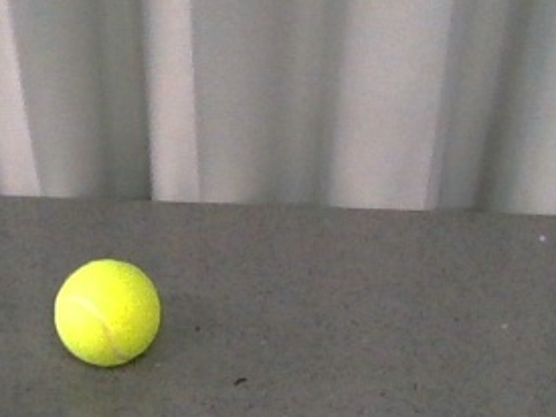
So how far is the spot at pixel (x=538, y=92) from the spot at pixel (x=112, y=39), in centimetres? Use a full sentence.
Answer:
A string stretched from the spot at pixel (x=538, y=92) to the spot at pixel (x=112, y=39) would measure 36.6cm.
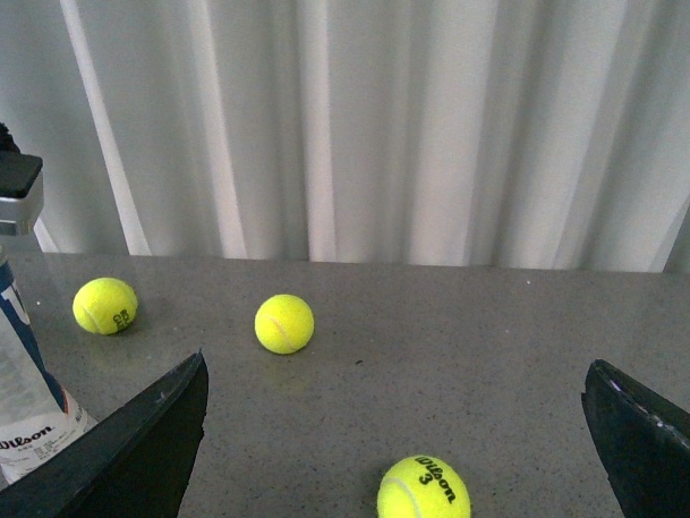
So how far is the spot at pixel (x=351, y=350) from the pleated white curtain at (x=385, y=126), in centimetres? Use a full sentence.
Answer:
A string stretched from the spot at pixel (x=351, y=350) to the pleated white curtain at (x=385, y=126) would measure 32.0cm.
